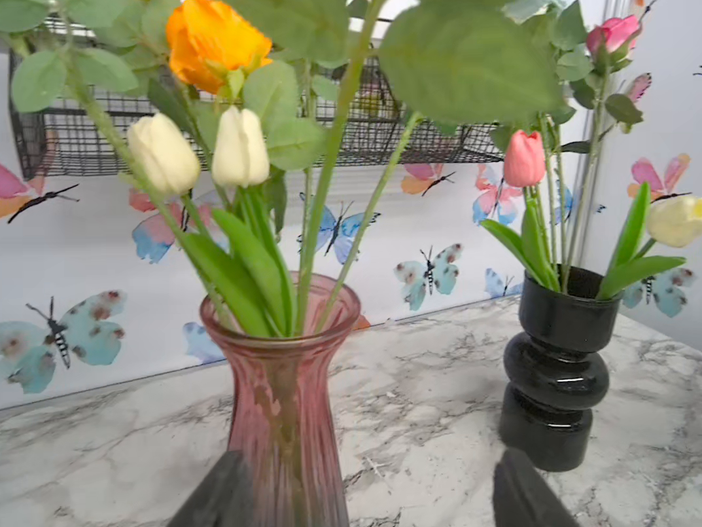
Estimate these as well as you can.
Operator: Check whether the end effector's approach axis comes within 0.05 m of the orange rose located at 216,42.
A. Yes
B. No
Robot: B.
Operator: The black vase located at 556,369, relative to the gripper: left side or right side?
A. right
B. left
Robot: A.
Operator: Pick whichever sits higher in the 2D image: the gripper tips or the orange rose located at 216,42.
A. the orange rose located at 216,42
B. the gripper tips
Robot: A.
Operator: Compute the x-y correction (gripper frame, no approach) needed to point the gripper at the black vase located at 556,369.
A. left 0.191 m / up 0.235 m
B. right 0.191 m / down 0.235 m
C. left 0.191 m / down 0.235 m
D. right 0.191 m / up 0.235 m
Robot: B.
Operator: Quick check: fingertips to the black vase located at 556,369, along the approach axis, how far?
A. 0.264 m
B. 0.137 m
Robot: A.
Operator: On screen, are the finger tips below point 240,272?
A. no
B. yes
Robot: B.
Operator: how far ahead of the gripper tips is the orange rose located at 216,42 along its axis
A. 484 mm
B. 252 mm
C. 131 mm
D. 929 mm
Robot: B.
